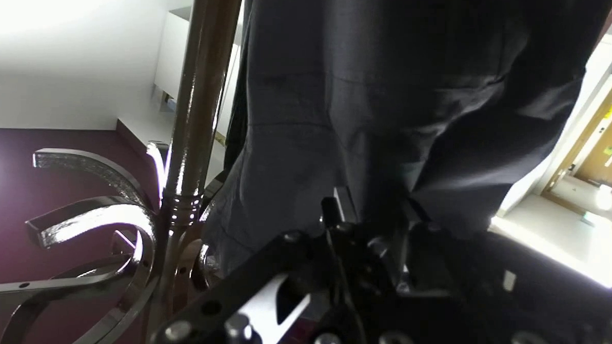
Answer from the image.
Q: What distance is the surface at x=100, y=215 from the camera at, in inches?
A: 11.5 in from the camera.
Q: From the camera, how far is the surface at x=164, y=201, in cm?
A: It's 35.4 cm away.
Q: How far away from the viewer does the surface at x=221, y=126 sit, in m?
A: It's about 2.918 m away.
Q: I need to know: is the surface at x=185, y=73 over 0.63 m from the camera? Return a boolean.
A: false
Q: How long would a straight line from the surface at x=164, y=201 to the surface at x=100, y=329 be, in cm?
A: Straight line: 13.7 cm.
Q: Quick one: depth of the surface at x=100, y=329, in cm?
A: It's about 34.0 cm away.
